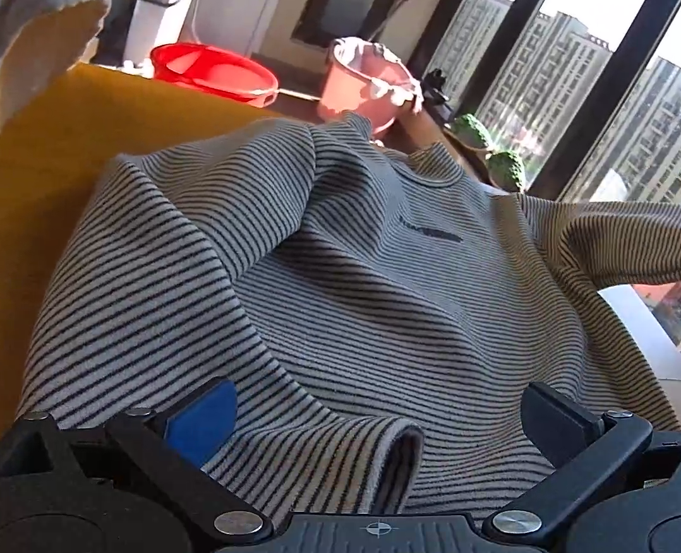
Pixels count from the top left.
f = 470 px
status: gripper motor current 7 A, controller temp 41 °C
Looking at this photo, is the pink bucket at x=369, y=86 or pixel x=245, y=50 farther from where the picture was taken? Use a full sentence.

Given the pink bucket at x=369, y=86 and pixel x=245, y=50, the farther one from the lens is pixel x=245, y=50.

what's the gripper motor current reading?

The gripper motor current is 7 A.

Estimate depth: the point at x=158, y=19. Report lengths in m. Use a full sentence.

From the look of it, the point at x=158, y=19 is 1.50 metres from the camera.

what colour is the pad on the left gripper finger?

Blue

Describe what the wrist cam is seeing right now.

A striped long-sleeved top is spread out in front of a two-fingered gripper, with a red basin, a pink bucket and windows facing tall buildings behind it.

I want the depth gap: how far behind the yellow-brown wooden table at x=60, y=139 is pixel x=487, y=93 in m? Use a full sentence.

The distance from the camera to pixel x=487, y=93 exceeds that to the yellow-brown wooden table at x=60, y=139 by 1.54 metres.

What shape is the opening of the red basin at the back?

It's round, though it looks oval from this angle.

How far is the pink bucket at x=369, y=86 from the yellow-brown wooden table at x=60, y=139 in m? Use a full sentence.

Going straight from the pink bucket at x=369, y=86 to the yellow-brown wooden table at x=60, y=139 covers 1.68 metres.

